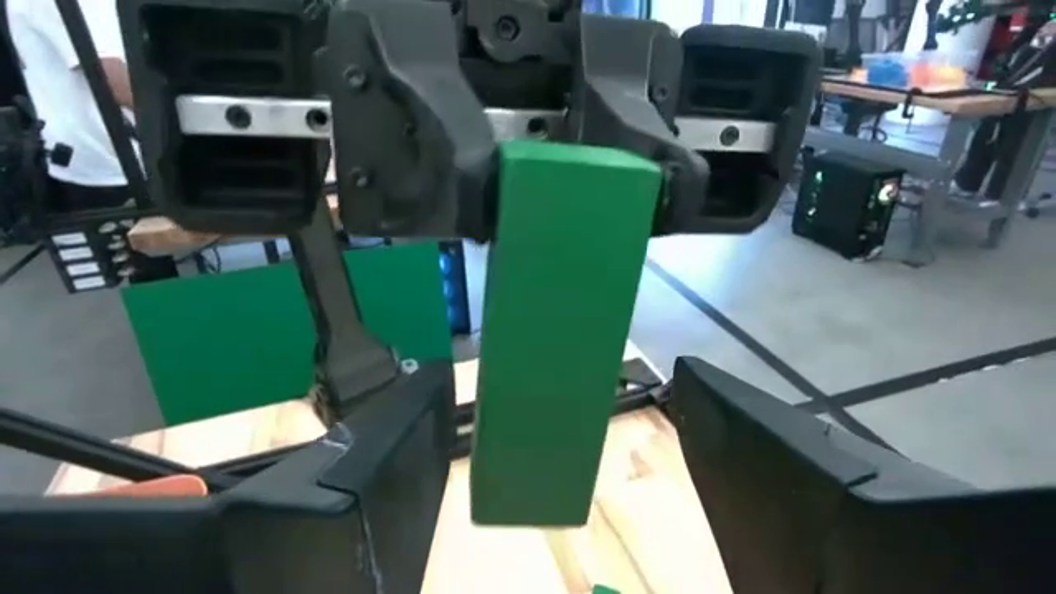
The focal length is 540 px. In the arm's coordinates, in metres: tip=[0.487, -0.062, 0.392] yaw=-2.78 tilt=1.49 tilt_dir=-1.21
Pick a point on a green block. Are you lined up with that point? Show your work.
Green block: at (555, 330)
Where the gripper would land if it went straight down: (576, 384)
Error right in the picture ≈ -0.004 m
Error up in the picture ≈ -0.010 m, after correcting for the viewing angle (in raw pixels, the point is above the landing spot)
Picture right, in the arm's axes = (cos(yaw), sin(yaw)) = (cos(-2.78), sin(-2.78)) = (-0.935, -0.354)
Picture up, in the arm's axes = (-sin(yaw), cos(yaw)) = (0.354, -0.935)
Move = error right × picture right + error up × picture up = -0.004 × (-0.935, -0.354) + (-0.010) × (0.354, -0.935) = (0.000, 0.011) m
Goal = tip + move = (0.487, -0.062) + (0.000, 0.011) = (0.487, -0.051) m
Distance to move = √(0.000² + 0.011²) = 0.011 m
Lined up (within 0.02 m)? 0.011 < 0.02, so yes
